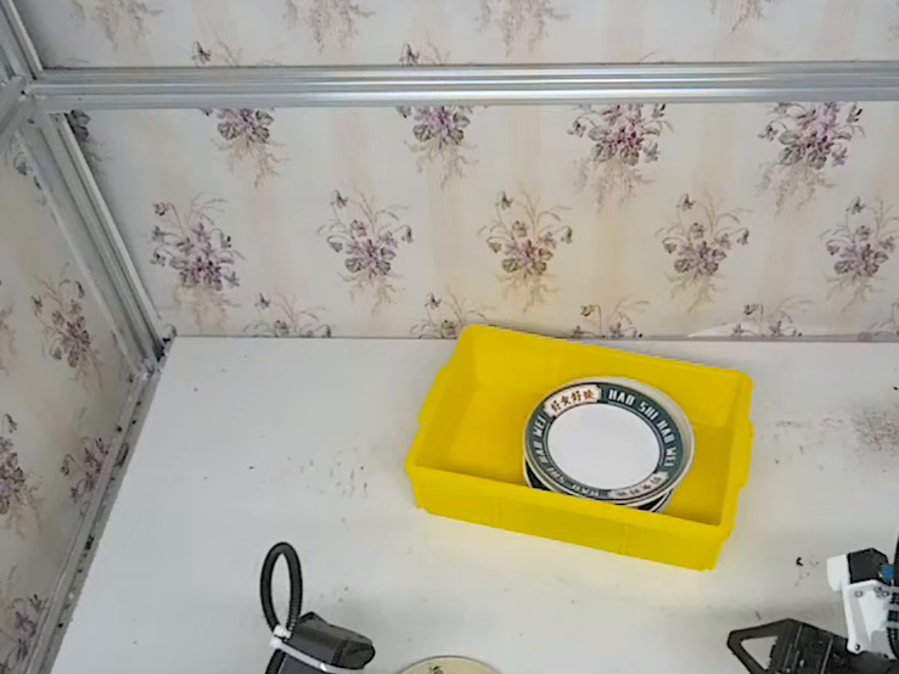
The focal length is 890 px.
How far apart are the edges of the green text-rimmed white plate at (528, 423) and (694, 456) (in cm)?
19.6
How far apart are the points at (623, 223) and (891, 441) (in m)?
0.445
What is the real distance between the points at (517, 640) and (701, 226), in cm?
59.2
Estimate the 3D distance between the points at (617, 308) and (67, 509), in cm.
75.5
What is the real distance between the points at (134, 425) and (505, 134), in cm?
62.4
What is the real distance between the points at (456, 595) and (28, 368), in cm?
54.9
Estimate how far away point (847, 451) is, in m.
1.129
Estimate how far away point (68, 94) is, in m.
0.962
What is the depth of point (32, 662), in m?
0.970
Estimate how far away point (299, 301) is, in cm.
123.4
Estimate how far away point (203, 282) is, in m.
1.207
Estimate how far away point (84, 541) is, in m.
1.075
